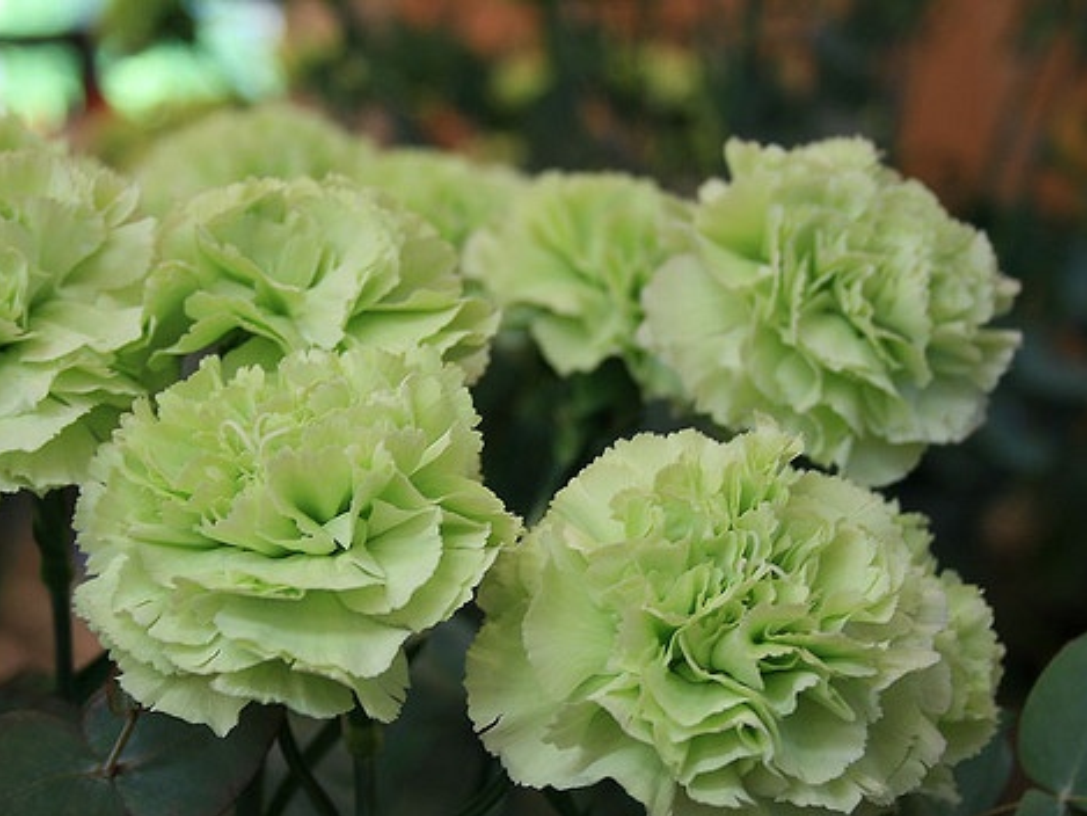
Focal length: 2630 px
Find which of the flower stem at <59, 580> and the green carnation at <731, 650> lies farther from the camera. Answer in a sentence.
The flower stem is the more distant one.
How wide do my fingers need to spread to hold the flower stem at <59, 580> (millimetres)? Tell me briefly.
Roughly 5 mm.
